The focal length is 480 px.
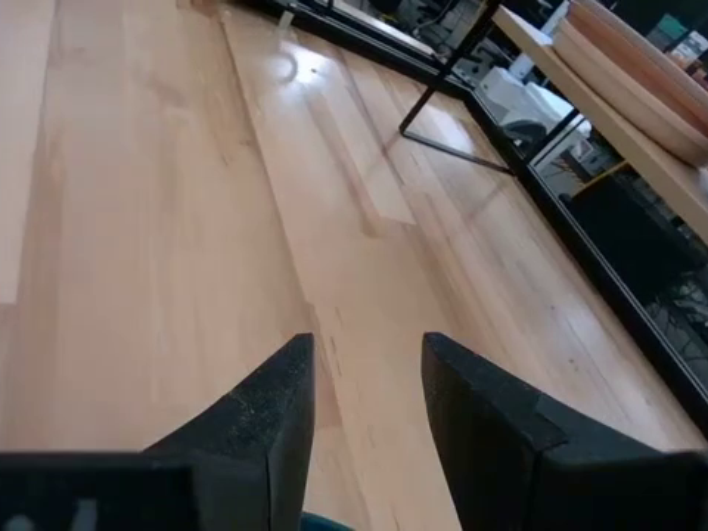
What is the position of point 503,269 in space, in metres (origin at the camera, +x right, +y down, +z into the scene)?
(0.135, 0.003, 0.440)

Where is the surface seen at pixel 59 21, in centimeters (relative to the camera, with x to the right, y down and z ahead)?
(-20.3, -16.9, 31.8)

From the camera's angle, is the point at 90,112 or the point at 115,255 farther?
the point at 90,112

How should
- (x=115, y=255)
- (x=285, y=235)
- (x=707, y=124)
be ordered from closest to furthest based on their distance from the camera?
1. (x=115, y=255)
2. (x=285, y=235)
3. (x=707, y=124)

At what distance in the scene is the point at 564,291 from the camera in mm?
481

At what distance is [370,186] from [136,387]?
0.873 feet

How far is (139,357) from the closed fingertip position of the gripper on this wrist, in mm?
131

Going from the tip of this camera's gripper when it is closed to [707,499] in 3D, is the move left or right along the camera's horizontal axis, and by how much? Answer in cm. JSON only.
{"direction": "right", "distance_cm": 2.2}

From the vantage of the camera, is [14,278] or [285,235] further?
[285,235]

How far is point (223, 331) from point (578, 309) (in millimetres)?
372

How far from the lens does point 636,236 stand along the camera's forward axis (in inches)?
92.24

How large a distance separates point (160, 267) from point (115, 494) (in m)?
0.214

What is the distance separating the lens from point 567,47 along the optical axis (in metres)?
0.394

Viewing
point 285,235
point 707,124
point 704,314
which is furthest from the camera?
point 704,314

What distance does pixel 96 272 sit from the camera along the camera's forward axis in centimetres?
21.1

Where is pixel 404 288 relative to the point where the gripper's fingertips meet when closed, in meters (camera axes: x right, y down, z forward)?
(0.030, -0.003, 0.226)

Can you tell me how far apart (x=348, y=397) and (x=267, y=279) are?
0.079 metres

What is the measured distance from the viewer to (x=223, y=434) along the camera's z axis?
0.198 ft

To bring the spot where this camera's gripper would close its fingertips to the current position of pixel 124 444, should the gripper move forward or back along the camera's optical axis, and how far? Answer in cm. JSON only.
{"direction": "forward", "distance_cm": 6.2}

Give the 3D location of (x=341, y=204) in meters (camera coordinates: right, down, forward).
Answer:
(-0.010, -0.046, 0.361)

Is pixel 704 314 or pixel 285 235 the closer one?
pixel 285 235

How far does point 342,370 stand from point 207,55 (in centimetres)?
30.0

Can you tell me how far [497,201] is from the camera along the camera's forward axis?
0.541 metres

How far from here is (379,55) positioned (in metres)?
0.621

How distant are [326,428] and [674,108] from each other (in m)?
0.333

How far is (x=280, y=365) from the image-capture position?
8.6cm

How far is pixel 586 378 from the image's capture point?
394mm
